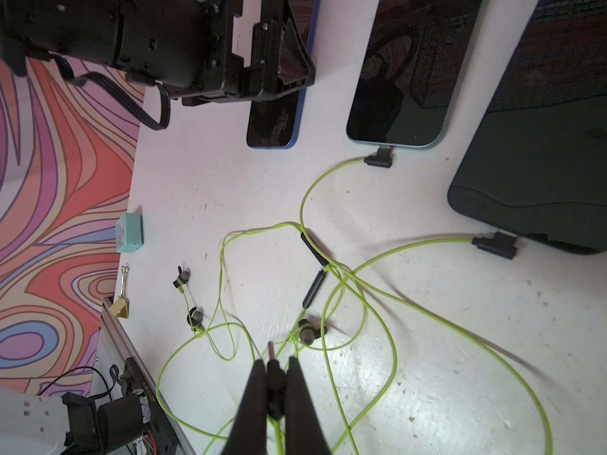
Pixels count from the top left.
lens-to-spot at pixel (445,392) distance: 17.1 centimeters
lens-to-spot at pixel (470,19) distance: 17.1 centimeters
lens-to-spot at pixel (463,88) distance: 17.7 centimeters
lens-to-spot at pixel (121,261) distance: 52.8 centimeters
lens-to-spot at pixel (20,270) distance: 45.6 centimeters
lens-to-spot at pixel (352,192) distance: 21.7 centimeters
the spot at pixel (435,265) depth from viewpoint: 17.9 centimeters
measured distance the spot at pixel (121,261) to the spot at pixel (20,270): 17.8 centimeters
